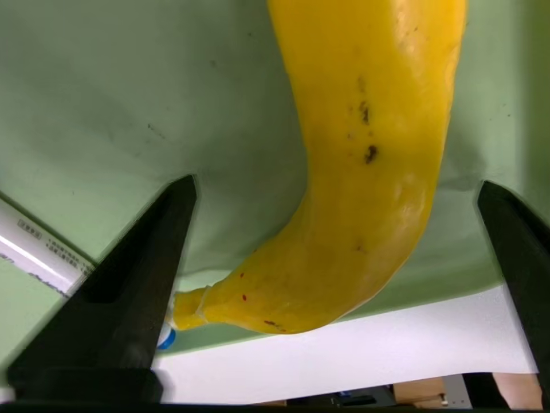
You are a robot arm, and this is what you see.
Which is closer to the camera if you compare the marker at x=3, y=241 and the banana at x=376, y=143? the banana
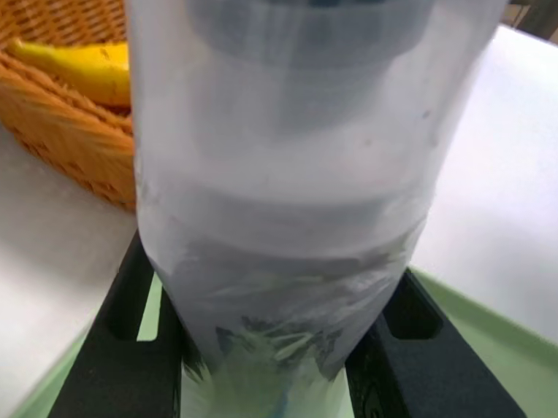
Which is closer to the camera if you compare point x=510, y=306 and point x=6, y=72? point x=6, y=72
